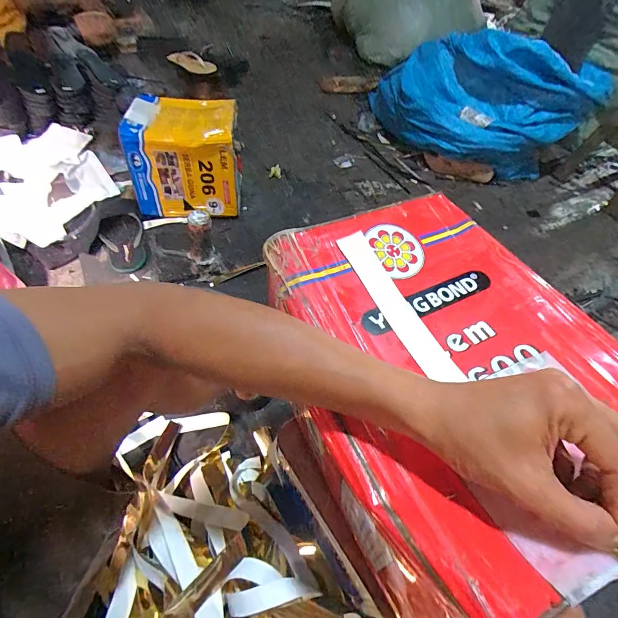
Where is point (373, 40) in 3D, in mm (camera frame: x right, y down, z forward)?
(296, -1238, 1729)

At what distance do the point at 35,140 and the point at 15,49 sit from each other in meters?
0.275

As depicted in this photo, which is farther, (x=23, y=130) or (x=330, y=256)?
(x=23, y=130)

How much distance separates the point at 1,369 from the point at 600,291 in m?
1.222

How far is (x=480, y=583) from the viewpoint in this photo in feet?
0.681

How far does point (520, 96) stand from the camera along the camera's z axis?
3.346 ft

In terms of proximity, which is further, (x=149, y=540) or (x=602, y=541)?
(x=149, y=540)

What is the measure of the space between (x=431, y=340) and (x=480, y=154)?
1020 millimetres

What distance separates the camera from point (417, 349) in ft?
1.096

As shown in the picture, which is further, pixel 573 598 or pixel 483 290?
pixel 483 290

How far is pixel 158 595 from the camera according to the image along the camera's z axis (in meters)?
0.487

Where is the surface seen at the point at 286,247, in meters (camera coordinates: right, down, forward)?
(-0.023, -0.061, 0.374)

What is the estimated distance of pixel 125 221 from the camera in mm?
919

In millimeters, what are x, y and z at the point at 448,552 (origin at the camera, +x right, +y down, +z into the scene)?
(83, 144, 223)

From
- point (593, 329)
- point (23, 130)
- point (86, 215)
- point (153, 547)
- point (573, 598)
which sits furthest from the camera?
point (23, 130)

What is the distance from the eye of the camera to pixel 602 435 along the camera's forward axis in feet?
0.658

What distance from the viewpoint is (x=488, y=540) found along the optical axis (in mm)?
225

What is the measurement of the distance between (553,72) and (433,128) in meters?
0.315

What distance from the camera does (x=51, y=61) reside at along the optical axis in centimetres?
116.4

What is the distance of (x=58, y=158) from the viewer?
1126 mm

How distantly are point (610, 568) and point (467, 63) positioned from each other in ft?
3.923

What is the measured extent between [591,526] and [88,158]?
1353 mm

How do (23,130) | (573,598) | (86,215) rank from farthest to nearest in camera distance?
(23,130) > (86,215) > (573,598)
